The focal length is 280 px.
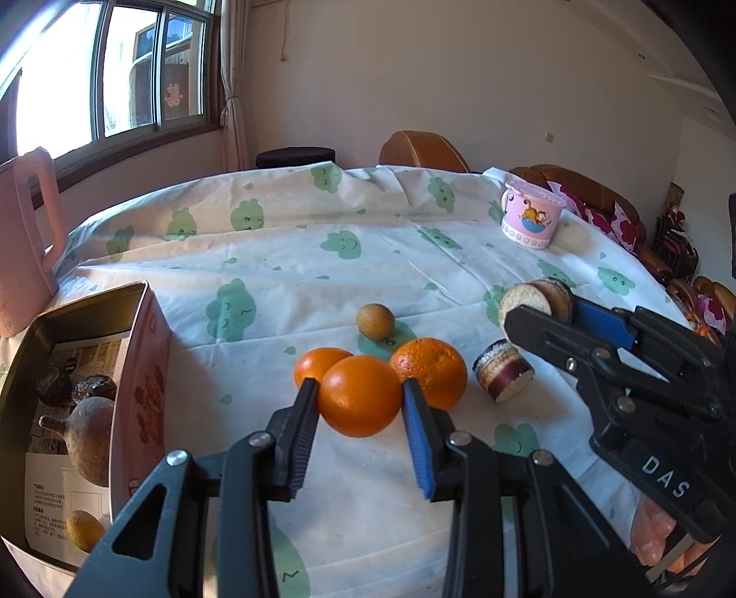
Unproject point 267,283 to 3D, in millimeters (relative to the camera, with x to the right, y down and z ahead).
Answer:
(-80, -27, 233)

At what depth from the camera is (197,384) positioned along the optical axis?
15.6 cm

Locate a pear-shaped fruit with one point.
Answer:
(90,439)

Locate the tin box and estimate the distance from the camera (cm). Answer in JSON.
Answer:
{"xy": [138, 368], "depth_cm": 11.9}

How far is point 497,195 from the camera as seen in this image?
42.9 cm

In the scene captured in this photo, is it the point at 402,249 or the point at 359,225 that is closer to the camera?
the point at 402,249

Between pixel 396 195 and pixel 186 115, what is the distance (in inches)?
76.72

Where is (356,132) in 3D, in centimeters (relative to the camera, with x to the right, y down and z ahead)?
(-2.6, -152.9, 201.0)

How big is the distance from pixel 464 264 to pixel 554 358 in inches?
8.46

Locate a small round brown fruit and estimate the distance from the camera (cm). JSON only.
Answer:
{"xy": [375, 321], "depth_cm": 18.8}

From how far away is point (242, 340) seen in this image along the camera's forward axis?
0.614 ft

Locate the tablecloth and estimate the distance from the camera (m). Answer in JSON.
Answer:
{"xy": [285, 258], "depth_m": 0.277}

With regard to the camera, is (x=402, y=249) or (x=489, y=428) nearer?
(x=489, y=428)

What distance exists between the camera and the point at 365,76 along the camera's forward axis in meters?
1.670

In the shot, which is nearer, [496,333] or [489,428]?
[489,428]

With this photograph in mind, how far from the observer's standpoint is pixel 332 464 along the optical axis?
0.128 metres

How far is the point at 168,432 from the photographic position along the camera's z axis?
0.418 ft

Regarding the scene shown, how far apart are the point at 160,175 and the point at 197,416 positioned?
1.687 m

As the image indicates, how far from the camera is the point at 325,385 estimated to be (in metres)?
0.108

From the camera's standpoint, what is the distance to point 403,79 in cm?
167.8

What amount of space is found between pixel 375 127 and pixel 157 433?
2485 millimetres
